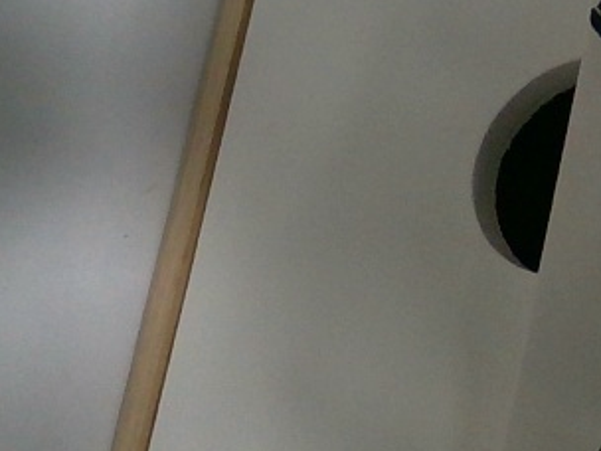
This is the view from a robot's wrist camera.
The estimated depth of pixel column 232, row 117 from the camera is 22.6 cm.
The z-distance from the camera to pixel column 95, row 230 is 21.6 cm.
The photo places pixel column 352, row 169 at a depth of 19.0 cm.
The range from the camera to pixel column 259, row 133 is 21.6 cm.
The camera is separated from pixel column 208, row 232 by 22.1 cm.
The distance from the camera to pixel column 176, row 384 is 21.4 cm.
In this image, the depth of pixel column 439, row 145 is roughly 17.4 cm.
